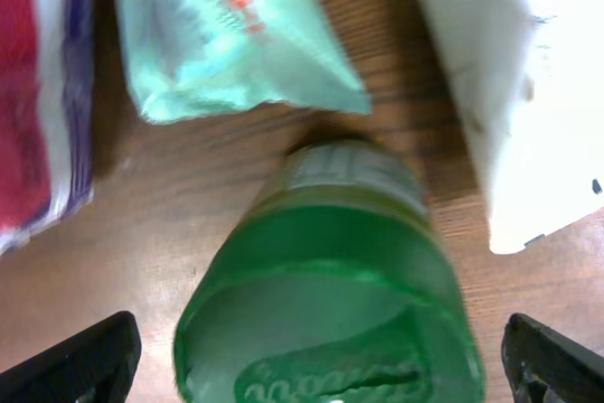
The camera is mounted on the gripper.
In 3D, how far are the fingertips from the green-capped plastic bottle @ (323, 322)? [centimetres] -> roughly 2.3 centimetres
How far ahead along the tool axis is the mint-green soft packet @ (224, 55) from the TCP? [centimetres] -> roughly 2.7 centimetres
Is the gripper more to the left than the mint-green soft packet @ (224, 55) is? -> no
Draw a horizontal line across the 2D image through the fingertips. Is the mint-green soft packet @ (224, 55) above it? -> yes
